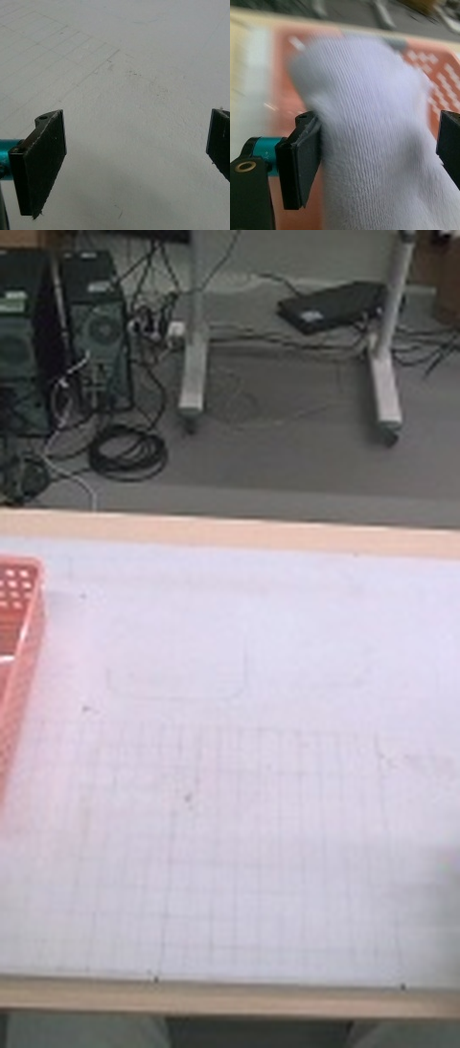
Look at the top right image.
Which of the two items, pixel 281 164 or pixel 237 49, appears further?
pixel 237 49

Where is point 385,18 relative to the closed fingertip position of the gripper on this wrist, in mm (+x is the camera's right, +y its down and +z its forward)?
(330, -827, 1630)

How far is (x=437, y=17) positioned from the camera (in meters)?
2.183

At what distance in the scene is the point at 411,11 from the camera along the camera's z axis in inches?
83.45

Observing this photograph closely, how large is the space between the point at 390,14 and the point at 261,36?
6.288 feet

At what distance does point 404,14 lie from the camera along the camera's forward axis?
79.85 inches

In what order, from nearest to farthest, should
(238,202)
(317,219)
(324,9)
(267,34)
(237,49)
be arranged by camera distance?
(238,202)
(317,219)
(237,49)
(267,34)
(324,9)

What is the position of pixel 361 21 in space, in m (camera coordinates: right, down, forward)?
(0.144, -0.786, 1.738)

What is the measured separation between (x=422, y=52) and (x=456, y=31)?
7.468ft

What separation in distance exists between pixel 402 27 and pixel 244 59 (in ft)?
6.016

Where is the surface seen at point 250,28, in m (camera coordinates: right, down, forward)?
(-0.154, -0.143, 0.353)

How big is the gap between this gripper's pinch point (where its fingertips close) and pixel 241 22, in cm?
34.9

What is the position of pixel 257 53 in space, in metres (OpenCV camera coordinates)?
(-0.131, -0.093, 0.321)

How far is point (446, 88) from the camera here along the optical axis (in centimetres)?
25.7

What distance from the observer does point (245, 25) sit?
355mm

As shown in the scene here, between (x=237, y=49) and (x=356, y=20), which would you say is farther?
(x=356, y=20)

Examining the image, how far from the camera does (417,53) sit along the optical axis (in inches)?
9.81

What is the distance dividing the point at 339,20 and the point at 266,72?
1525 mm

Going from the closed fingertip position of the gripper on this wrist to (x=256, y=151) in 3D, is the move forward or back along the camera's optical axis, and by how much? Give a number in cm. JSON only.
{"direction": "back", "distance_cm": 3.5}

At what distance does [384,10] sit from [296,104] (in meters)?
1.843

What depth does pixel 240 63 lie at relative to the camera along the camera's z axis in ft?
0.994

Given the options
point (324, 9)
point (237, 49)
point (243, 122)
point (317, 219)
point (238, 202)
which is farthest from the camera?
point (324, 9)

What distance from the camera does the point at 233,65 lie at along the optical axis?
0.980ft

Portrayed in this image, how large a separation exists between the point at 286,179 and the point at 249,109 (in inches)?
8.42

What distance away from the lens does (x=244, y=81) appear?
0.284 meters

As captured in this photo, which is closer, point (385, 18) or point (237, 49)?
point (237, 49)

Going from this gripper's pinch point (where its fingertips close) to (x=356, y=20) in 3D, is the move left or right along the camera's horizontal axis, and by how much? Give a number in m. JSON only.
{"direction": "right", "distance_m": 0.076}
